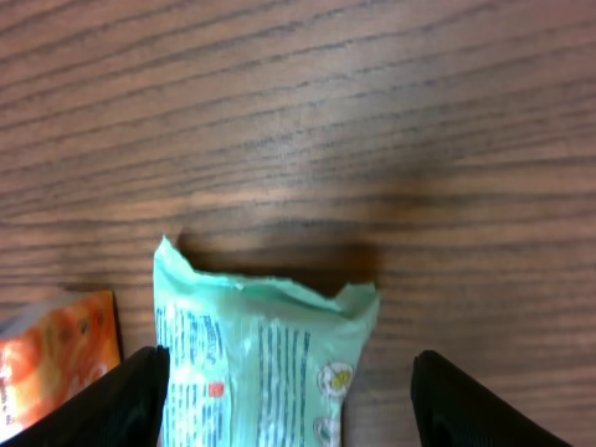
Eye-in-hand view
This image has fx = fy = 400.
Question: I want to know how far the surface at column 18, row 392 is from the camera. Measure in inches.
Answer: I'd estimate 4.6 in.

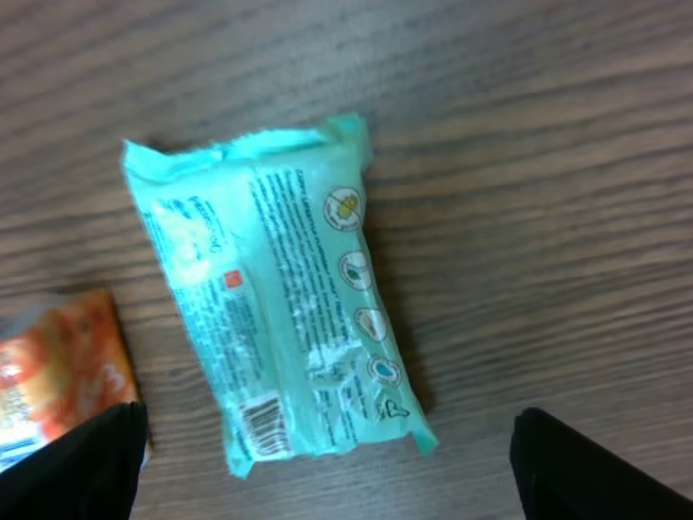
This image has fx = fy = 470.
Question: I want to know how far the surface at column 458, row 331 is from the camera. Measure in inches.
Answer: I'd estimate 7.0 in.

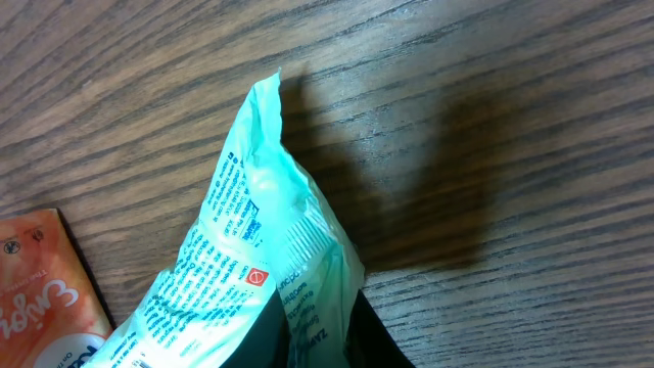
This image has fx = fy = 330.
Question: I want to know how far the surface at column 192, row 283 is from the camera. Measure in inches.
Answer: I'd estimate 4.1 in.

